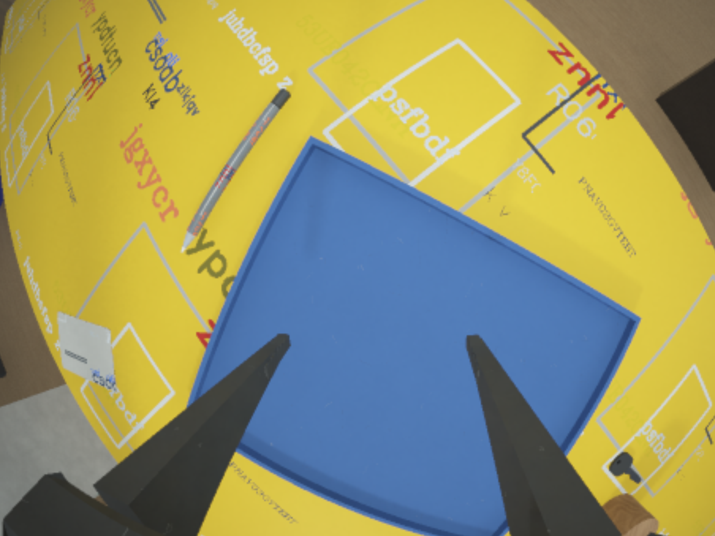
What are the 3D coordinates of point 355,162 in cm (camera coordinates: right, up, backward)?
(-0.2, 6.0, -18.9)

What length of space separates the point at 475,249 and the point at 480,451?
0.438 ft

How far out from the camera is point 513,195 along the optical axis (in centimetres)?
18.9

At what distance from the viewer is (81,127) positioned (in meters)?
0.232

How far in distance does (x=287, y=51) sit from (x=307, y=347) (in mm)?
200

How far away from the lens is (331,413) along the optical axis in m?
0.203

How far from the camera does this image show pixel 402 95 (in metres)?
0.196

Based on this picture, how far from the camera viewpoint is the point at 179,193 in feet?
0.709

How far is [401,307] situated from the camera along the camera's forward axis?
0.196 m

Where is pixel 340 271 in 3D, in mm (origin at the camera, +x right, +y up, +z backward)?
(-10, -2, -200)

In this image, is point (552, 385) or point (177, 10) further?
point (177, 10)

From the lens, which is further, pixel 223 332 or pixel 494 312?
pixel 223 332

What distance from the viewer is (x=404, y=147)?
19.6cm

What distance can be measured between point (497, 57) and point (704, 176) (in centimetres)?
157.6

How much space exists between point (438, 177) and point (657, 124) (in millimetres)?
1463

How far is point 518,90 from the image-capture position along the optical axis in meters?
0.186

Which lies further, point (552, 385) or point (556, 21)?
point (556, 21)

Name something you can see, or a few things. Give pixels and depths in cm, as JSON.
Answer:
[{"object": "key", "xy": [624, 467], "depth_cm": 17.7}, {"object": "cylinder", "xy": [630, 520], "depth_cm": 14.8}, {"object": "pen", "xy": [234, 165], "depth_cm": 20.2}, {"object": "card", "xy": [87, 350], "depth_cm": 23.2}, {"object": "tray", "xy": [399, 348], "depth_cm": 19.6}]
